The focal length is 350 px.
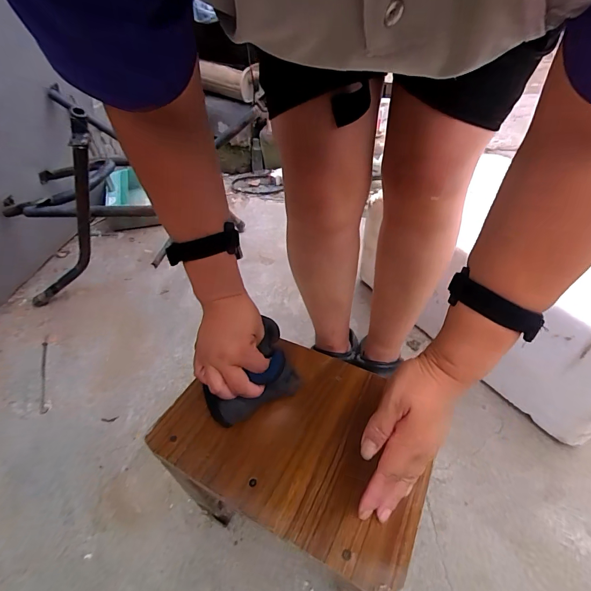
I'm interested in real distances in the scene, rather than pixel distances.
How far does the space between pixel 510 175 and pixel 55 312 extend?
106.1 centimetres

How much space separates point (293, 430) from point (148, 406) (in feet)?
1.53

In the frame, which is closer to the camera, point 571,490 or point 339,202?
point 339,202

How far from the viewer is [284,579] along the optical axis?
52.0 centimetres

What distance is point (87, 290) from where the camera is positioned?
1.02 meters

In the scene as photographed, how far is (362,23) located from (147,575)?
0.71 meters

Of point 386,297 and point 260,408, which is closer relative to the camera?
point 260,408

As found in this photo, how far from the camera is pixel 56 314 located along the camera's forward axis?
94.5 cm

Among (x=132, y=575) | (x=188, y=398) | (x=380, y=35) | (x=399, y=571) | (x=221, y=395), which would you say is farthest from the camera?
(x=132, y=575)

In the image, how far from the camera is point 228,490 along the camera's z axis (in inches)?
14.27

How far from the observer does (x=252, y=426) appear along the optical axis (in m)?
0.41

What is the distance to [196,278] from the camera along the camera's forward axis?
405 mm

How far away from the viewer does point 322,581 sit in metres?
0.51

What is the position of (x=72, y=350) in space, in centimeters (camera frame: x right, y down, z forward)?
(-54.4, 13.4, 87.5)

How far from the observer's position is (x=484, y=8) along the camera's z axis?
0.17 metres

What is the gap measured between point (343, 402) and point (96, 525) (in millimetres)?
483

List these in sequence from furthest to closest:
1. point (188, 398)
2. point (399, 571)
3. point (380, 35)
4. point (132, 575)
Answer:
1. point (132, 575)
2. point (188, 398)
3. point (399, 571)
4. point (380, 35)

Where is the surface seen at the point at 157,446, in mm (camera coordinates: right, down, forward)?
(-154, 169, 399)

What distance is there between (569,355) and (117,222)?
125.8 centimetres

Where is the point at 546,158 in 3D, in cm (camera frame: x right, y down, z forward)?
(17.1, -9.3, 23.3)

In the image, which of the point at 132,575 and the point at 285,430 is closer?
the point at 285,430

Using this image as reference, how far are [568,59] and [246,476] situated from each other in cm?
42.0

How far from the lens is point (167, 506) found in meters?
0.61
